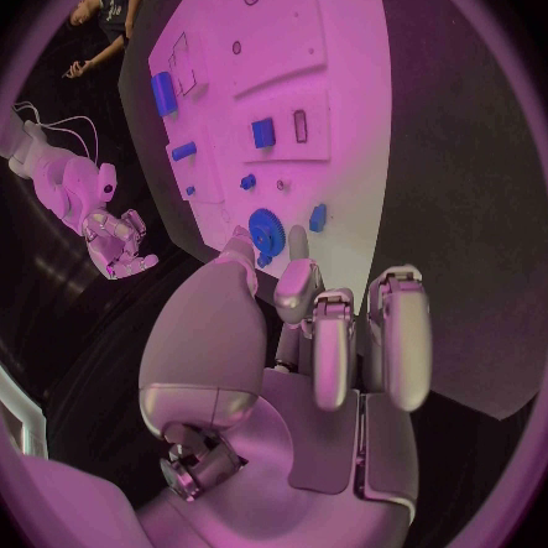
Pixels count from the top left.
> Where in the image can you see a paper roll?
I don't see any paper roll in this image.
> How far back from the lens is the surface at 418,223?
About 119 mm.
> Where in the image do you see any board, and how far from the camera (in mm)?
342,114, 111 mm
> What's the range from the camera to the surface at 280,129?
About 143 mm.
